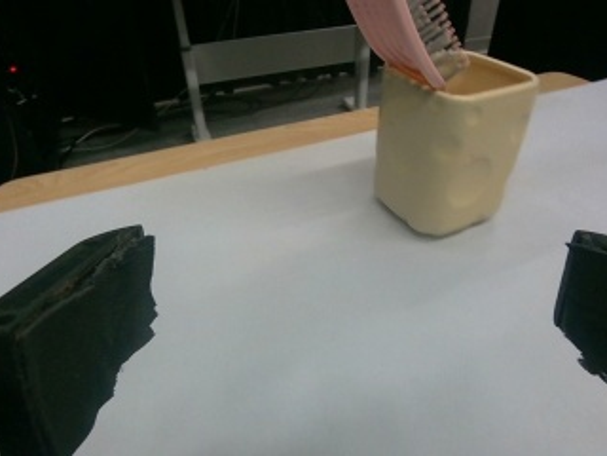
Give an estimate of the distance between the spot at (441,409) and the cup near (452,151). 6.0in
Given 4in, is the spot at (507,139) nearer the camera than that? Yes or no? no
Determine whether the spot at (441,409) is positioned farther from the camera than the cup near (452,151). Yes or no? no
What's the range from the camera to the spot at (439,221)? 11.5in
What's the distance to the spot at (285,88) from the camera position? 88.2in
